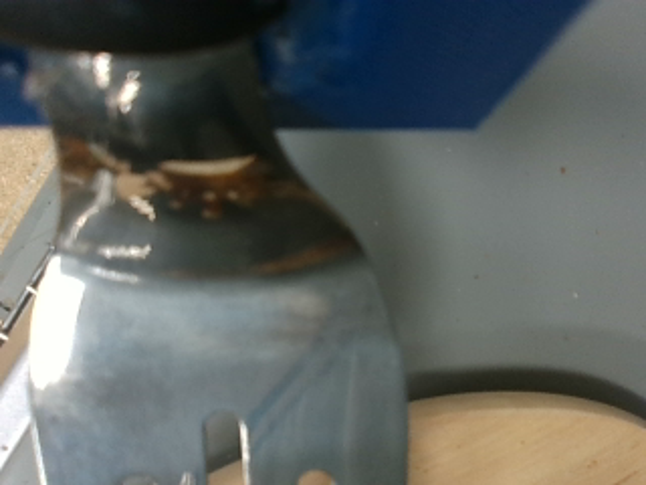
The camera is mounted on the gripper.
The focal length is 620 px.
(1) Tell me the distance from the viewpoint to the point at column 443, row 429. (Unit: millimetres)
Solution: 118 mm
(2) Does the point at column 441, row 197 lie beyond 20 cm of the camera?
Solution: no
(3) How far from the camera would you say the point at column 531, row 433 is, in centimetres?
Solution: 12.0 cm
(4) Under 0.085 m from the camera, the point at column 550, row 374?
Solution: no
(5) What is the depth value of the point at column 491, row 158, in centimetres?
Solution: 12.9 cm
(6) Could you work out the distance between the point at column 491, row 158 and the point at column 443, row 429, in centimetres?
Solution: 5.5 cm
